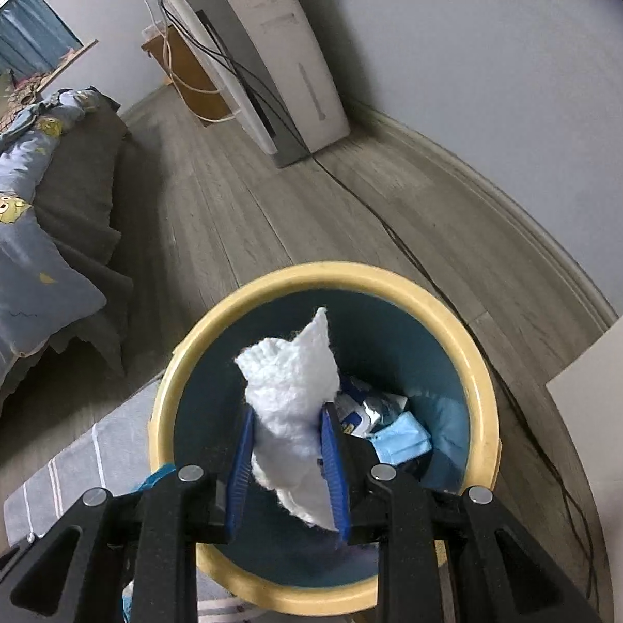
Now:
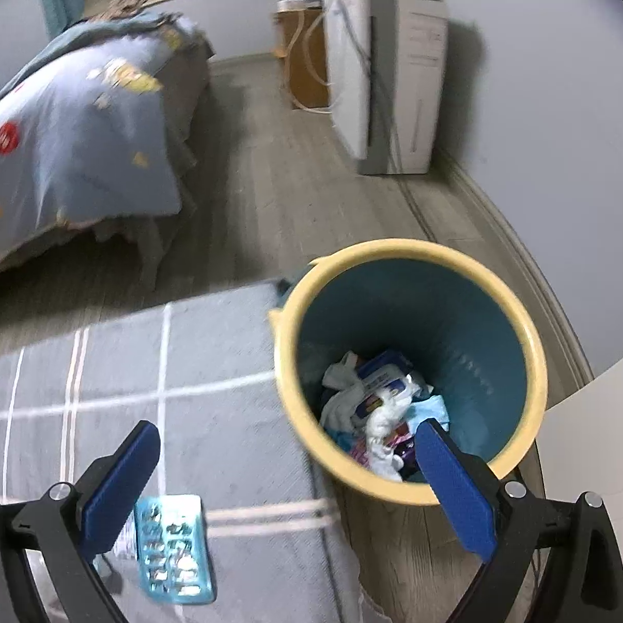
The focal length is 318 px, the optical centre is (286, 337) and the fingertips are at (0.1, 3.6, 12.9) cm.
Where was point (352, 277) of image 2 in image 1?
[224, 346]
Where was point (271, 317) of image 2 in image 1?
[148, 430]
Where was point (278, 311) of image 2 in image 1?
[149, 423]
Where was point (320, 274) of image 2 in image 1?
[174, 369]
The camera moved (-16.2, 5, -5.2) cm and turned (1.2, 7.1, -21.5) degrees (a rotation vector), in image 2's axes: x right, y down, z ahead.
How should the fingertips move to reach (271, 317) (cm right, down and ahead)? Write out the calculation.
In image 1: (148, 430)
Lens distortion: too large to triangulate
Depth by eye ≈ 28.7 cm
Right of the camera = (x - centre x) · depth / focal length = (271 - 286) · 28.7 / 318 = -1.4 cm
Down from the camera = (y - centre y) · depth / focal length = (317 - 337) · 28.7 / 318 = -1.8 cm
Offset = (right, down, depth) - fingertips = (-1.4, -1.8, 28.7) - (0.1, 3.6, 12.9) = (-1.5, -5.4, 15.8) cm
Is that point where the fingertips would close? no
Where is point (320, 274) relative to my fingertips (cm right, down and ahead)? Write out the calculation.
In image 1: (174, 369)
Lens distortion: small
Corrected for the turn = (174, 369) rotated by (-1.2, -7.1, 21.5) degrees = (123, 324)
Disparity in x = 123 - 320 = -197 px
Pixels from centre = 123 - 286 = -163 px
Depth = (focal length · move right - pixels from centre · move ahead) / disparity = (318 · (-16.2) - (-163) · (-5.2)) / (-197) = (-5151.6 - 847.6) / (-197) = -5999.2 / (-197) = 30.5 cm
Right of the camera ≈ 3.3 cm
Down from the camera ≈ -6.2 cm
Offset = (right, down, depth) - fingertips = (3.3, -6.2, 30.5) - (0.1, 3.6, 12.9) = (3.2, -9.8, 17.6) cm
Is that point where the fingertips would close? no
